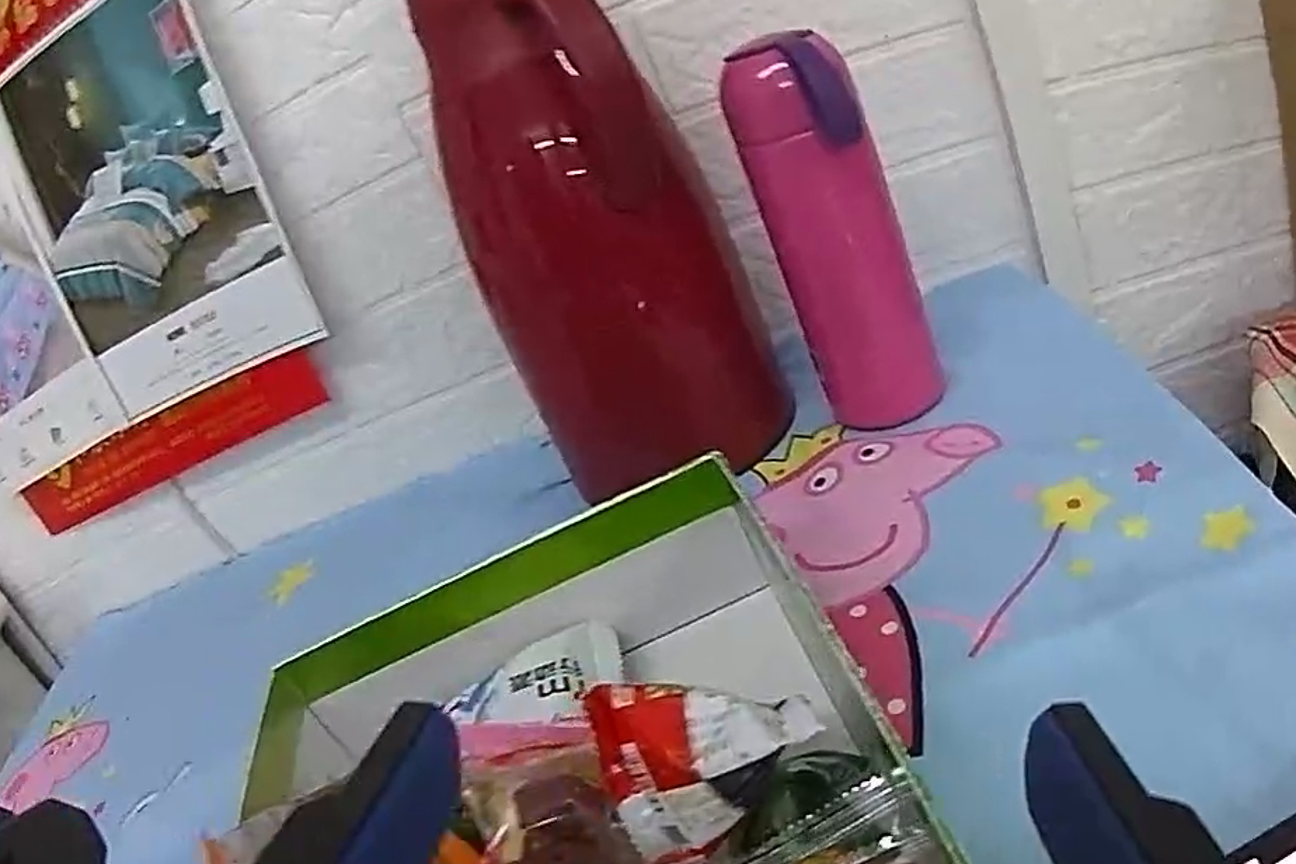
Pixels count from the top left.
> how wide would u say the pink bottle @ x=787, y=90 is
In centimetres, please. Tell me briefly.
The breadth of the pink bottle @ x=787, y=90 is about 6.0 centimetres.
> Which one is more in the foreground, the bedding calendar poster @ x=86, y=254 or the pink bottle @ x=787, y=90? Use a full sentence.
Depth-wise, of the bedding calendar poster @ x=86, y=254 and the pink bottle @ x=787, y=90, the nearer is the pink bottle.
